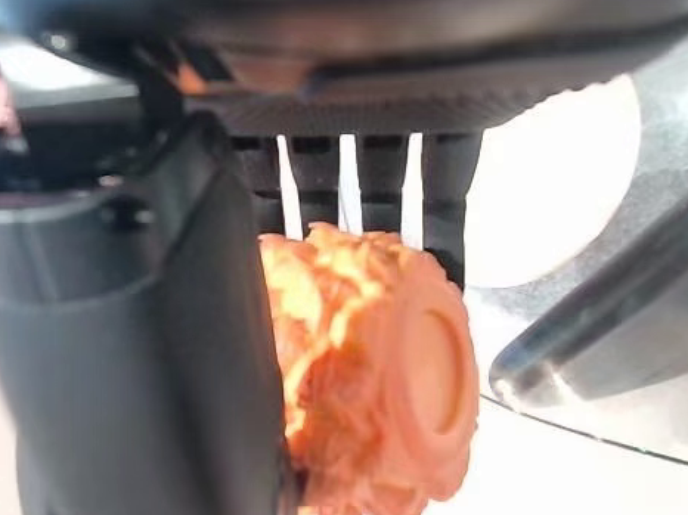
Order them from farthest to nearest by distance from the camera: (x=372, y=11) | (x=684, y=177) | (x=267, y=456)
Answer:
(x=684, y=177)
(x=267, y=456)
(x=372, y=11)

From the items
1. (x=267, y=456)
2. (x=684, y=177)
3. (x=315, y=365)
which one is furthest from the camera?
(x=684, y=177)

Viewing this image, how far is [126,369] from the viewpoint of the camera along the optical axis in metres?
0.050

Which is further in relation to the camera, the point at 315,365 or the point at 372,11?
the point at 315,365

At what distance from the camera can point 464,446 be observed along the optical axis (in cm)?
12.4

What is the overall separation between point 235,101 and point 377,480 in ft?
0.293

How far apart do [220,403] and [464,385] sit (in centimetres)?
8.5

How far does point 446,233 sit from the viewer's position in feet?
0.455

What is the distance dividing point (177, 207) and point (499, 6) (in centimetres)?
4.1

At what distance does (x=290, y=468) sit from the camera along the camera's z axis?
3.36 inches

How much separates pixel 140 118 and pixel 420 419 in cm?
9.5

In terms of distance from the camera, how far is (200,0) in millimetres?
46

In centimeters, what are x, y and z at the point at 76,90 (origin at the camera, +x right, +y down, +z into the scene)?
(-3.0, -1.8, 4.9)

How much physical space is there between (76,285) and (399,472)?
0.091m

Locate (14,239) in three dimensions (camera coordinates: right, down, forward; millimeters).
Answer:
(-33, -2, 43)

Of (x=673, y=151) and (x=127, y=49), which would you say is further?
(x=673, y=151)

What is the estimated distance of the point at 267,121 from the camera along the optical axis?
7.1cm

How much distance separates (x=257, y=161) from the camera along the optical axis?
0.123 metres

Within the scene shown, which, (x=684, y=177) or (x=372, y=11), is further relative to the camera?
(x=684, y=177)

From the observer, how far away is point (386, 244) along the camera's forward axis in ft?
0.397

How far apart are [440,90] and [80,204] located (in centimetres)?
4.6

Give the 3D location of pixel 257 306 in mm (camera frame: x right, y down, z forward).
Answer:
(-12, 7, 62)

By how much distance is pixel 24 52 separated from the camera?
48mm
